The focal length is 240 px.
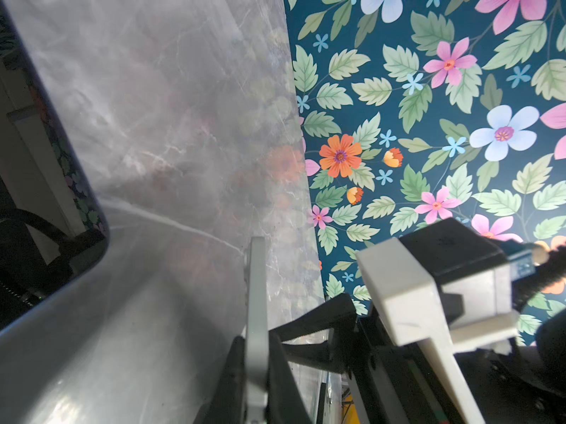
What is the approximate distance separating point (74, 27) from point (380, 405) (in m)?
0.217

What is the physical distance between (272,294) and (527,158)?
501 mm

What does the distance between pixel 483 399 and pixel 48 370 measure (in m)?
0.192

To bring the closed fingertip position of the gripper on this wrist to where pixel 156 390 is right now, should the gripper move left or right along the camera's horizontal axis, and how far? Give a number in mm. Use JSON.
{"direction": "left", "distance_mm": 51}

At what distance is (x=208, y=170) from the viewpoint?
0.161m

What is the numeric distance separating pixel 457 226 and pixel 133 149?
146 millimetres

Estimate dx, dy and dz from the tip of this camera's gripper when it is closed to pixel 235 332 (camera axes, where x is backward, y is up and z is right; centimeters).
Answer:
(-8.9, -3.7, -2.8)

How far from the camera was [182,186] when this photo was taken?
0.135m

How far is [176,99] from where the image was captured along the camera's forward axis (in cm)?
13.5

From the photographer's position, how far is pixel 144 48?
113 mm

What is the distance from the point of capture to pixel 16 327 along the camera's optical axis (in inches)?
2.43

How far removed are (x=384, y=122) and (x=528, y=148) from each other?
9.06 inches

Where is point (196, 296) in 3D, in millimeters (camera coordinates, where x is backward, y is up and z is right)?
(-141, -49, -54)

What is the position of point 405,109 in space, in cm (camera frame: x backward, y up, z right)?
(-46.8, 17.9, 22.6)

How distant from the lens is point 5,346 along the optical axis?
5.9 cm

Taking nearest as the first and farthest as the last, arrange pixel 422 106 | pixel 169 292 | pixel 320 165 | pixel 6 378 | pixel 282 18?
pixel 6 378 < pixel 169 292 < pixel 282 18 < pixel 422 106 < pixel 320 165

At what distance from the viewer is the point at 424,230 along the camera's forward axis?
114 millimetres

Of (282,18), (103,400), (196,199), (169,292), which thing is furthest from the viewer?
(282,18)

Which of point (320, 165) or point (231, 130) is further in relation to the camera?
point (320, 165)

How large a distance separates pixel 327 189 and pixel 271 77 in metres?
0.307

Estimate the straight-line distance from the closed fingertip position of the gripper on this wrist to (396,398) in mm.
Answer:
75

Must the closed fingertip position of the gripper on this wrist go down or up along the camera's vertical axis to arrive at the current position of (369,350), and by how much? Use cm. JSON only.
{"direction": "down", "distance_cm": 2.6}

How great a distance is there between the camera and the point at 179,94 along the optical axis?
0.448 feet

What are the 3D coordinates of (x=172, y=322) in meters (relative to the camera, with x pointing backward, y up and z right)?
(-0.121, -0.055, -0.060)

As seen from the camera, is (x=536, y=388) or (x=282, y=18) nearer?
(x=536, y=388)

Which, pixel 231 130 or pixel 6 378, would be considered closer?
pixel 6 378

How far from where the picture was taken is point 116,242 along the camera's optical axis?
9.3 centimetres
